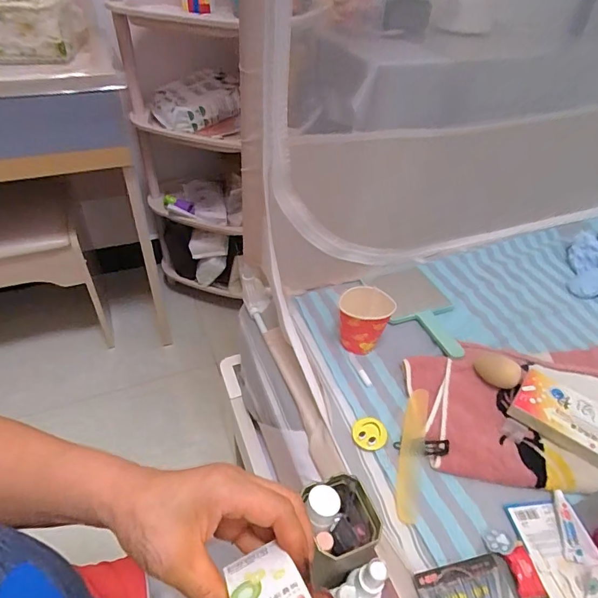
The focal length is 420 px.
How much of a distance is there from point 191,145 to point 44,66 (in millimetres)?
363

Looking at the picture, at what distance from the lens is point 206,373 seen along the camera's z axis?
3.883 ft

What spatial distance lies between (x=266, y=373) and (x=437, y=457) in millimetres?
267

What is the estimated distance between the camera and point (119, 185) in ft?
4.022

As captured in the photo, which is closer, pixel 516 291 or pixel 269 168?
pixel 269 168

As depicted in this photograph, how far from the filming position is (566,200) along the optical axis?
35.02 inches

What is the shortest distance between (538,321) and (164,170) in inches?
40.67

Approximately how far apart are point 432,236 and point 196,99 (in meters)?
0.687

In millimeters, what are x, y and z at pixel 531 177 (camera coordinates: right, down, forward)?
(437, -229, 794)

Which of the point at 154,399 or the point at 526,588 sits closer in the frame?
the point at 526,588

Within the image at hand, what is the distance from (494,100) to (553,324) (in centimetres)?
106.0

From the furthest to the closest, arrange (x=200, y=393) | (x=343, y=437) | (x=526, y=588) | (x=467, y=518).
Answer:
(x=200, y=393), (x=343, y=437), (x=467, y=518), (x=526, y=588)

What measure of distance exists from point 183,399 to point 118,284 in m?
0.614

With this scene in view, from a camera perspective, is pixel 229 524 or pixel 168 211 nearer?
pixel 229 524

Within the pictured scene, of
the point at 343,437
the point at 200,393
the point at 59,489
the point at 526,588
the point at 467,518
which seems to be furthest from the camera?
the point at 200,393

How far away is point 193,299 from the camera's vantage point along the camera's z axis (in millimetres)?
1435

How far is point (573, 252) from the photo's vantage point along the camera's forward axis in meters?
0.796

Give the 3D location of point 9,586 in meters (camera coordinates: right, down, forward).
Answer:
(-0.150, 0.148, 0.218)

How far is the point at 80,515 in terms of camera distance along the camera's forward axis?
281mm

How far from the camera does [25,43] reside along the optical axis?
2.413 feet

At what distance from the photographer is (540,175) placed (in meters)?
0.801

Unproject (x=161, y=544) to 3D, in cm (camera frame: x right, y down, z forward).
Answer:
(-8.3, 14.8, 25.4)

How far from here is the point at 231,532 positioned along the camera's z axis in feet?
0.978
